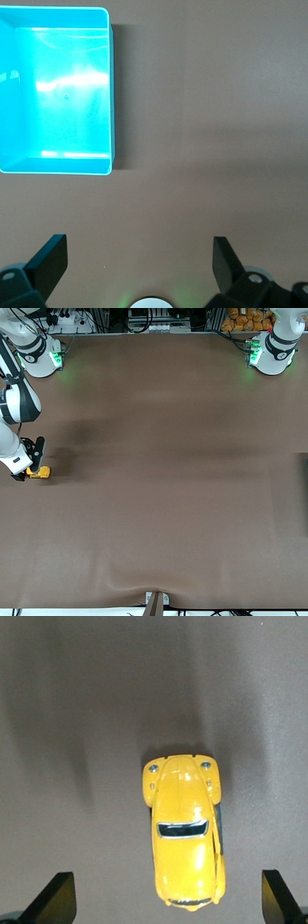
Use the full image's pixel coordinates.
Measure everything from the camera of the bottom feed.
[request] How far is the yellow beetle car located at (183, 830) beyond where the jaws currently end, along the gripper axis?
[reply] 1.1 cm
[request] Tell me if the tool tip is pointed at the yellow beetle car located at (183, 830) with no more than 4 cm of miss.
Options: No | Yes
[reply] Yes
